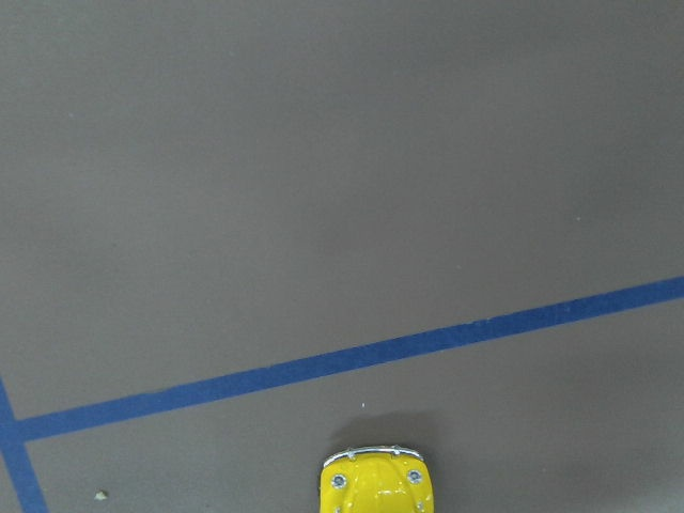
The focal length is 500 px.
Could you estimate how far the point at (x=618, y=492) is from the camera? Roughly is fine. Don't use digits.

Two hundred thirty-five millimetres

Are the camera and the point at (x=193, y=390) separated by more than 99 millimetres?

Yes

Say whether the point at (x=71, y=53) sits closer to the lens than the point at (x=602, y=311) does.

Yes

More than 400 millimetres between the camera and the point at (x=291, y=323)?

No

